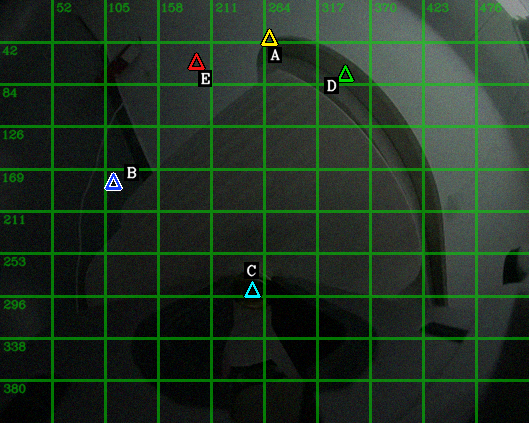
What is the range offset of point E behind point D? 63.5 cm
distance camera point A 69.3 cm
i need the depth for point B 65.9 cm
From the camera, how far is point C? 9.2 cm
